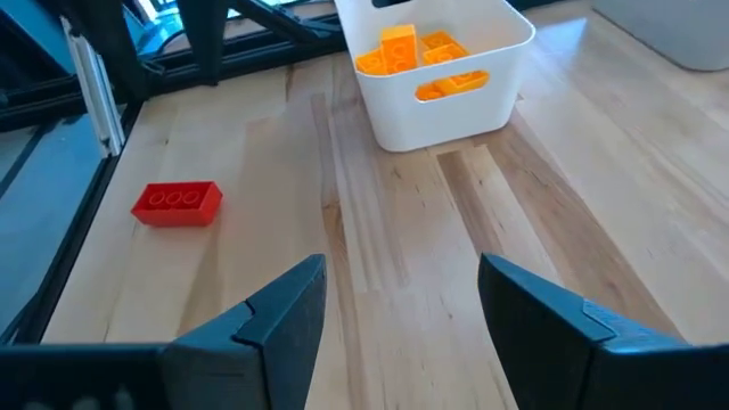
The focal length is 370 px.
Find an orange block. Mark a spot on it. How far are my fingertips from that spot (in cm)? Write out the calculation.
Where the fingertips would meet: at (407, 269), depth ≈ 10.9 cm
Orange block: at (399, 41), depth ≈ 33.4 cm
Ahead = object depth - fingertip depth = 33.4 - 10.9 = 22.5 cm
Right of the fingertips ≈ 1.5 cm
Down from the fingertips ≈ -16.8 cm
Total distance = √(ahead² + right² + down²) = √(22.5² + 1.5² + (-16.8)²) = 28.1 cm
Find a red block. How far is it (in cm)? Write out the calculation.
Location: (175, 204)
Edge pixels: (136, 203), (219, 203)
Size in the image = 219 - 136 = 83 px
Real size ≈ 6.9 cm
Depth = focal length × real size / size in the image = 370 × 6.9 / 83 = 30.8 cm
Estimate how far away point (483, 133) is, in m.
0.33
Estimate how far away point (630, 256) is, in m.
0.23
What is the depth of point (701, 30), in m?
0.32
